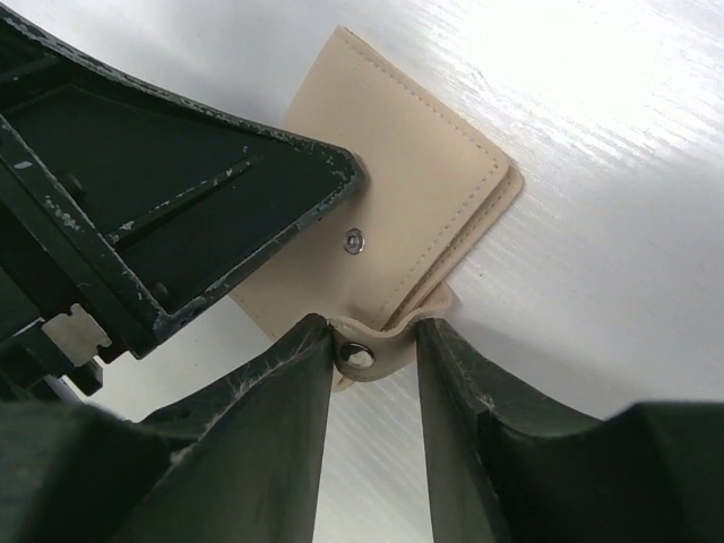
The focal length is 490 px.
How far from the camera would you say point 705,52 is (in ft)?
0.398

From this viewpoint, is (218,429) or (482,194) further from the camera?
(482,194)

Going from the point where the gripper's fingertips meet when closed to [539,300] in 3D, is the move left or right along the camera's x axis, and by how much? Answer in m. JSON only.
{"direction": "right", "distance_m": 0.052}

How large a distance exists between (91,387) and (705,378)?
155 millimetres

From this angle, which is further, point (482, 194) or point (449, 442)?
point (482, 194)

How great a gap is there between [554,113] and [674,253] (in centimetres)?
5.2

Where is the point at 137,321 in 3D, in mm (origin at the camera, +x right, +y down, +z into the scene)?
(-48, 11, 106)

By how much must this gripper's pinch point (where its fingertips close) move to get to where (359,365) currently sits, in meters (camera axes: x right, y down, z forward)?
(-0.004, 0.011, 0.001)

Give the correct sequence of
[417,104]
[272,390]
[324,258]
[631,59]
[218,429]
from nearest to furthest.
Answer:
1. [218,429]
2. [272,390]
3. [631,59]
4. [417,104]
5. [324,258]

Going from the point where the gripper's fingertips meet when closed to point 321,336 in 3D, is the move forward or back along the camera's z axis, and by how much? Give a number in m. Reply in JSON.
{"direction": "back", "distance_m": 0.021}

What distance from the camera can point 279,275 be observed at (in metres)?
0.188

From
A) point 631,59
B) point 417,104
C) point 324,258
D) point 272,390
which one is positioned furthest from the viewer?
point 324,258

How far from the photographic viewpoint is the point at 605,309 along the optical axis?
0.141m

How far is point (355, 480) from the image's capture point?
0.194m

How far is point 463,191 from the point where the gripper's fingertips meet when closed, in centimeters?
5.1

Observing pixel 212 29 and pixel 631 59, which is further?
pixel 212 29

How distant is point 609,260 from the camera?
13.9 centimetres

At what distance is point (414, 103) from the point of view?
0.504ft

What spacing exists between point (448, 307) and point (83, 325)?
0.106 metres

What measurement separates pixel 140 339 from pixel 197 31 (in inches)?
5.80

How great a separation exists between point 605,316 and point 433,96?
85 millimetres

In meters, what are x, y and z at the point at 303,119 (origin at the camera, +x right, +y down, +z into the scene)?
(-0.020, -0.053, 0.171)

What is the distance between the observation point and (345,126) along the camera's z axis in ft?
0.539

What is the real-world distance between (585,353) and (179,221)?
0.122m

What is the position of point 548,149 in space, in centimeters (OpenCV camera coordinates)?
(5.6, -3.6, 14.3)

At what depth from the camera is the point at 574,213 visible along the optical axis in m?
0.142

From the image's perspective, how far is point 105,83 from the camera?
11.6cm
